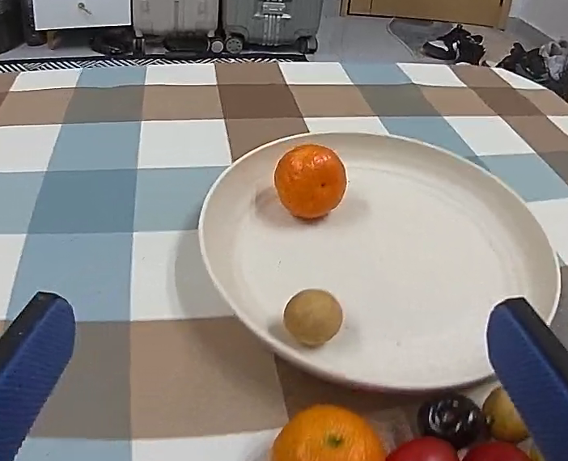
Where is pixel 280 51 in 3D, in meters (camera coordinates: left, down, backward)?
(0.014, -0.716, -1.906)

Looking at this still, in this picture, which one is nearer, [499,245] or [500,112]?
[499,245]

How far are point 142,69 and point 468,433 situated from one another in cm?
50.7

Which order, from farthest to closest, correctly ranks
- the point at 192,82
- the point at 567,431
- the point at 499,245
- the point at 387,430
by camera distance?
1. the point at 192,82
2. the point at 499,245
3. the point at 387,430
4. the point at 567,431

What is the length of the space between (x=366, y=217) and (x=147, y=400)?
0.683 feet

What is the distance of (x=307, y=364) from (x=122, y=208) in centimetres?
19.7

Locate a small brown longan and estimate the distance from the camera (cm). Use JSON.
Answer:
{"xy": [312, 317], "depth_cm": 26.5}

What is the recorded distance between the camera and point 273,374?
0.890ft

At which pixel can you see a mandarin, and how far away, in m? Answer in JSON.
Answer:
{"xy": [310, 179], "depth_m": 0.347}

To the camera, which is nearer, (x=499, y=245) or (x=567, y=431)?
(x=567, y=431)

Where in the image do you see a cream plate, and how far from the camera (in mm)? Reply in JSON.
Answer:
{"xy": [455, 294], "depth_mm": 319}

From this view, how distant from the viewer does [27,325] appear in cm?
9.0

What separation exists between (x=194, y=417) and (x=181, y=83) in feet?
1.283

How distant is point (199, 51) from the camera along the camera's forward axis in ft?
6.205

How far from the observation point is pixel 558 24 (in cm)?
224.2

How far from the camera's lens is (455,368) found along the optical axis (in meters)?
0.272

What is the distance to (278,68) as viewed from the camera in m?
0.580

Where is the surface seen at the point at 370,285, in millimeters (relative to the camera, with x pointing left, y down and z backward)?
(-56, 36, -322)

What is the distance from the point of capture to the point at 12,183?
14.47 inches

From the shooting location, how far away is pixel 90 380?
0.252 m
